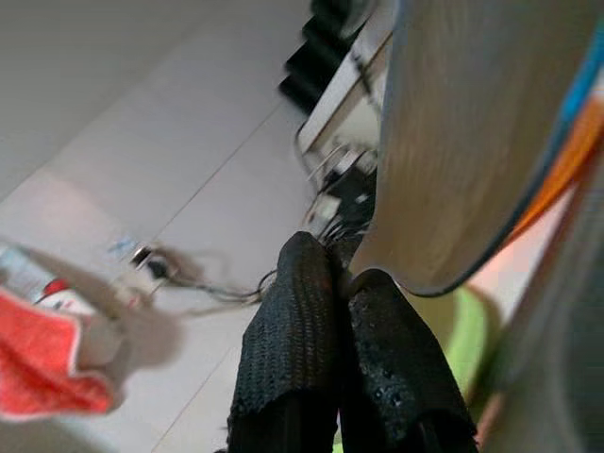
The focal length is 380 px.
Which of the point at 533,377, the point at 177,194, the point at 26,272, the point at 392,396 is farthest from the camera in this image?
the point at 177,194

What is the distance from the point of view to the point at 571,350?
8.18 inches

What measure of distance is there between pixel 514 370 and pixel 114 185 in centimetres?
81.3

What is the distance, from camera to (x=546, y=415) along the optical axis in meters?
0.186

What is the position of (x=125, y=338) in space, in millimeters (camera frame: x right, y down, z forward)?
(-350, 234, 738)

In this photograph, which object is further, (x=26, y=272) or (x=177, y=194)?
(x=177, y=194)

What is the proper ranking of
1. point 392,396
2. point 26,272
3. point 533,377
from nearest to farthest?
point 392,396 → point 533,377 → point 26,272

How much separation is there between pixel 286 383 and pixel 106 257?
0.818 m

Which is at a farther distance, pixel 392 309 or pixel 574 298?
pixel 574 298

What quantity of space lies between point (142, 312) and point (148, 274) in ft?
0.269

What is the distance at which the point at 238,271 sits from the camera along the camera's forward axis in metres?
0.828

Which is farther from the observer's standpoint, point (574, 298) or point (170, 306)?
point (170, 306)

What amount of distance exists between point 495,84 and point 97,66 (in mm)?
996

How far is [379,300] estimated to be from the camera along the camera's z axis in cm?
6.6

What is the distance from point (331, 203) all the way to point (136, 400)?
546 millimetres

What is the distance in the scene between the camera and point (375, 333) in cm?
6.1

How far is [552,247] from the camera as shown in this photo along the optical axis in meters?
0.264

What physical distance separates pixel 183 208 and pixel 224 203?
89 mm

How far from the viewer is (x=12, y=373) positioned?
63.7cm

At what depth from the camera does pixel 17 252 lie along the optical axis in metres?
0.718

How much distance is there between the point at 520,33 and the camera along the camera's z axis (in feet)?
0.185

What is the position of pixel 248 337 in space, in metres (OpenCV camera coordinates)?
(-0.009, 0.021, 0.066)

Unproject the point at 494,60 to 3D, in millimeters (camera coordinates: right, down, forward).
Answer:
(32, -26, 61)
